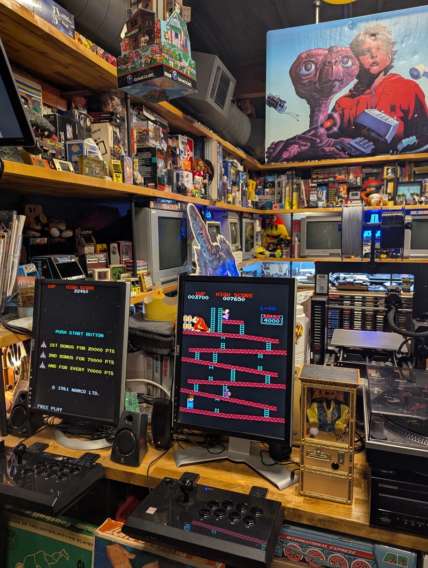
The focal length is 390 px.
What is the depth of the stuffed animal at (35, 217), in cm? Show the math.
Endpoints: (35, 204), (35, 236)
Physical span: about 14.4 cm
Apparent span = 236 - 204 = 32 px
Depth = focal length * physical span / apparent span = 390 * 14.4 / 32 = 175.5 cm
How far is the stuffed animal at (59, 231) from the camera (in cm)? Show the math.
Endpoints: (48, 231), (73, 231)
Physical span: about 12.0 cm
Apparent span = 73 - 48 = 25 px
Depth = focal length * physical span / apparent span = 390 * 12.0 / 25 = 187.2 cm
